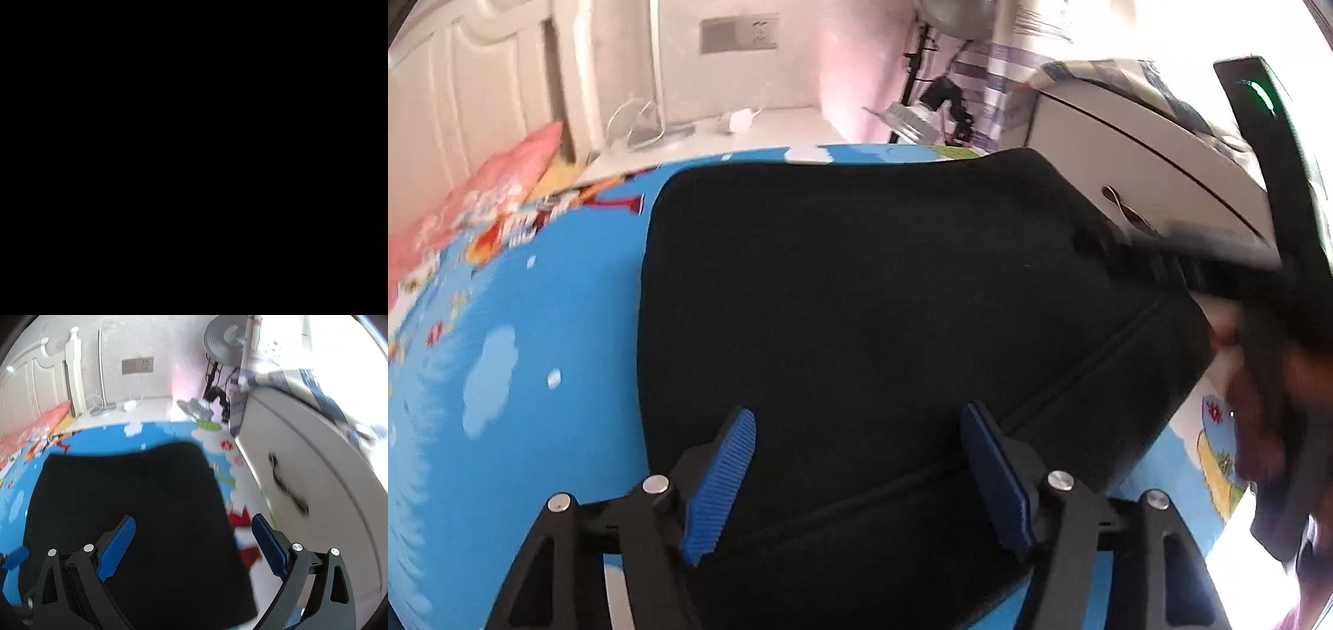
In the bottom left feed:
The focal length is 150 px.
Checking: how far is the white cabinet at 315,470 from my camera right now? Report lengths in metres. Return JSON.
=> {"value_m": 0.141}
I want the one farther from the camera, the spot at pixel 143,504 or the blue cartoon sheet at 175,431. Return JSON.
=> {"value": "blue cartoon sheet at 175,431"}
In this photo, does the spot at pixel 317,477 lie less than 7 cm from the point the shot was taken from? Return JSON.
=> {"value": false}
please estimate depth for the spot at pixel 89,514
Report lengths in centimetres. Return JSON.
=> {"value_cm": 15.0}
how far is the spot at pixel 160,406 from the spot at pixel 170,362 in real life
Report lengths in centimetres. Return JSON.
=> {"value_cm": 27.4}
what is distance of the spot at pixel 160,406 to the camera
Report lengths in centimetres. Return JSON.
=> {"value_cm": 63.1}
